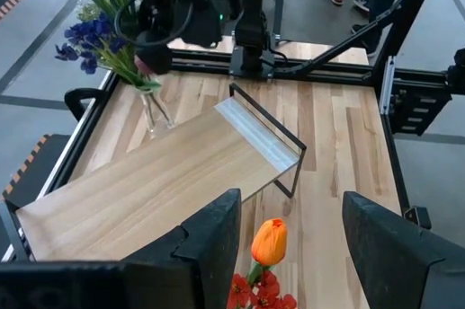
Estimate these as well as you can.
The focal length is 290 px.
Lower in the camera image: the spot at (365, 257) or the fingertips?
the spot at (365, 257)
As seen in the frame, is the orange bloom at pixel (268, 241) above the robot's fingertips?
no
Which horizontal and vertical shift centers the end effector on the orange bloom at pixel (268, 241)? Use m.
left: 0.012 and down: 0.111
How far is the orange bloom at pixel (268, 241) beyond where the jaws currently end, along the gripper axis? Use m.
0.129
